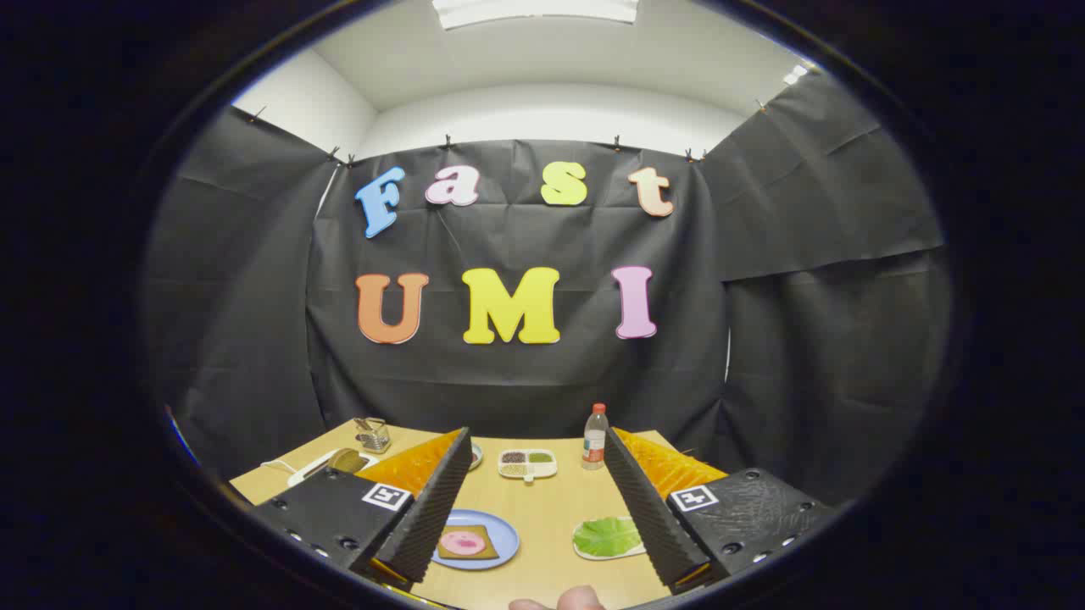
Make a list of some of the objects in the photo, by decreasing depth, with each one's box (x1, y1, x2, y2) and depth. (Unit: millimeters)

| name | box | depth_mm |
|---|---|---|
| orange foam letter | [628, 167, 674, 217] | 1029 |
| yellow foam letter | [541, 162, 587, 206] | 1011 |
| purple foam letter | [612, 266, 657, 339] | 999 |
| yellow foam letter | [462, 267, 560, 344] | 988 |
| blue foam letter | [354, 166, 405, 238] | 940 |
| orange foam letter | [356, 273, 429, 344] | 930 |
| plastic bottle | [582, 403, 609, 470] | 618 |
| white plate | [497, 448, 558, 483] | 601 |
| wire mesh holder | [353, 418, 391, 453] | 584 |

